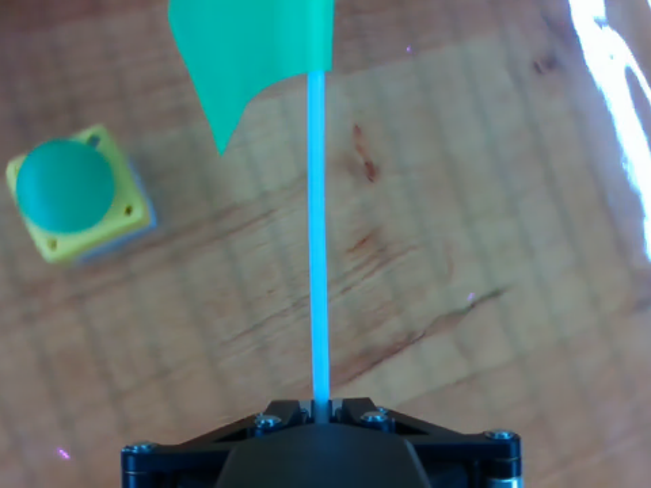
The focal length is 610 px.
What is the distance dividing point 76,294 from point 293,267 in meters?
0.171

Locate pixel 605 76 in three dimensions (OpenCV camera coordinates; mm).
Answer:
(244, -146, 539)

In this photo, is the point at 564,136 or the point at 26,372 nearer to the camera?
the point at 26,372

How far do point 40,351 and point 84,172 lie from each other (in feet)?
0.528

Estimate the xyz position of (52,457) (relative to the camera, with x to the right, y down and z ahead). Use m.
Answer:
(-0.210, 0.164, 0.470)

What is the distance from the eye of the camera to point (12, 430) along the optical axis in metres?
0.468

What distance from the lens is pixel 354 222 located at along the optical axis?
1.665 feet

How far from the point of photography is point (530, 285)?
521 millimetres

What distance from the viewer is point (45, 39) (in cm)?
48.6

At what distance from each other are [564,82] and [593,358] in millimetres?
239

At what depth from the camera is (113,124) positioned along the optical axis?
0.489 m

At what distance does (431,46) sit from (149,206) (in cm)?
26.9

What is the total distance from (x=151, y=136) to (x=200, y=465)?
0.402 m

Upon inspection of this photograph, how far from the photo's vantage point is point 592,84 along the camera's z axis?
21.16 inches

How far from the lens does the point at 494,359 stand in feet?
1.687

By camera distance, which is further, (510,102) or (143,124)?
(510,102)

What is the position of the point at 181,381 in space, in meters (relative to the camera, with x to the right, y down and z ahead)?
(-0.114, 0.109, 0.485)

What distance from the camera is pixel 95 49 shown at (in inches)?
19.30

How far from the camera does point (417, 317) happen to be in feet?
1.670

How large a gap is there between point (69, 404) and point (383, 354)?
24.9cm

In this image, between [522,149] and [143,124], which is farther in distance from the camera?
[522,149]
